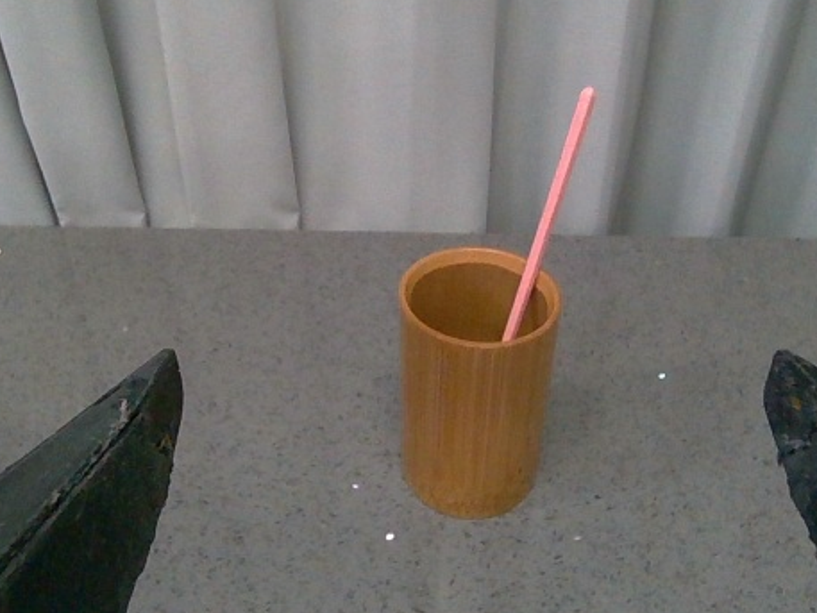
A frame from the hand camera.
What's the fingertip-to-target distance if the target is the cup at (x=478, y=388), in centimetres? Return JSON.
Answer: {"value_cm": 25.5}
